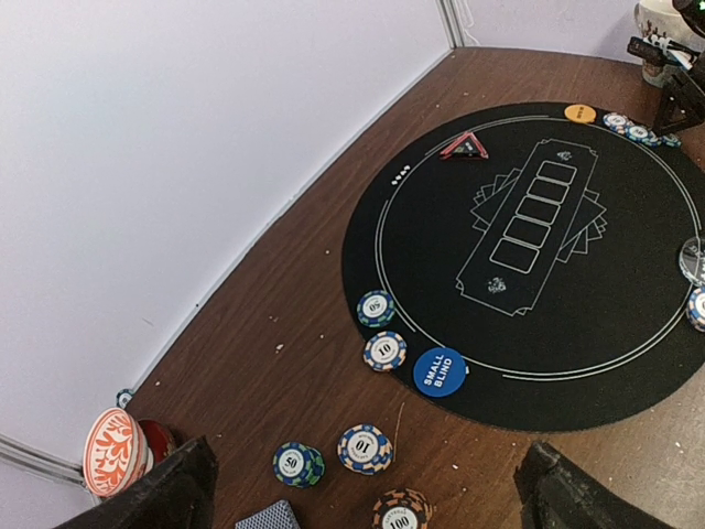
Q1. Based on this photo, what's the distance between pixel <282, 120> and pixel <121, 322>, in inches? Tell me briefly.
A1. Somewhere around 15.5 inches.

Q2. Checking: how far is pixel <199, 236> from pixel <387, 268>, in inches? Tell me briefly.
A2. About 11.4 inches.

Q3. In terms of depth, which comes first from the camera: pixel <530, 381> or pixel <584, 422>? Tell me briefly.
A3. Pixel <584, 422>.

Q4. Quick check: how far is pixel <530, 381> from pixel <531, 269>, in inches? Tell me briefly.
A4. Around 4.7 inches, point to point.

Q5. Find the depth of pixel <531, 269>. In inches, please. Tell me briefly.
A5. About 13.8 inches.

